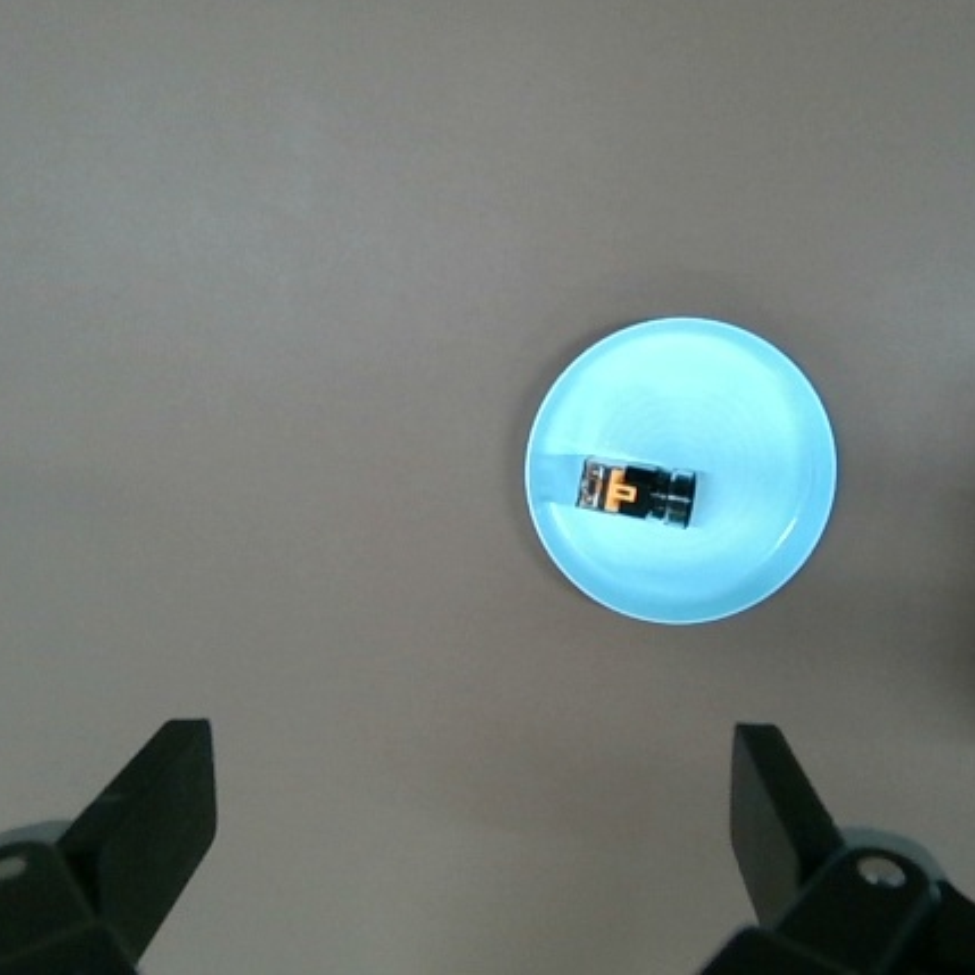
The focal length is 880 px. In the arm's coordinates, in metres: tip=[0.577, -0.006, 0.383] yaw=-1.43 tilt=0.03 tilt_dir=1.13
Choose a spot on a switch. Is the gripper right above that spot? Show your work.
Switch: at (639, 492)
Spot straight below the gripper: (527, 497)
Error right in the picture ≈ 0.065 m
Error up in the picture ≈ 0.006 m
Picture right, in the arm's axes = (cos(yaw), sin(yaw)) = (cos(-1.43), sin(-1.43)) = (0.140, -0.990)
Picture up, in the arm's axes = (-sin(yaw), cos(yaw)) = (0.990, 0.140)
Move = error right × picture right + error up × picture up = 0.065 × (0.140, -0.990) + 0.006 × (0.990, 0.140) = (0.015, -0.064) m
New position = tip + move = (0.577, -0.006) + (0.015, -0.064) = (0.592, -0.070) m
Length of the move = √(0.015² + (-0.064)²) = 0.066 m
Lined up (within 0.02 m)? 0.066 ≥ 0.02, so no
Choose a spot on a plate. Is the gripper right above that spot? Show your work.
Plate: at (705, 394)
Spot straight below the gripper: (527, 497)
Error right in the picture ≈ 0.110 m
Error up in the picture ≈ 0.061 m
Picture right, in the arm's axes = (cos(yaw), sin(yaw)) = (cos(-1.43), sin(-1.43)) = (0.140, -0.990)
Picture up, in the arm's axes = (-sin(yaw), cos(yaw)) = (0.990, 0.140)
Move = error right × picture right + error up × picture up = 0.110 × (0.140, -0.990) + 0.061 × (0.990, 0.140) = (0.076, -0.100) m
New position = tip + move = (0.577, -0.006) + (0.076, -0.100) = (0.653, -0.106) m
Length of the move = √(0.076² + (-0.100)²) = 0.126 m
Lined up (within 0.02 m)? 0.126 ≥ 0.02, so no
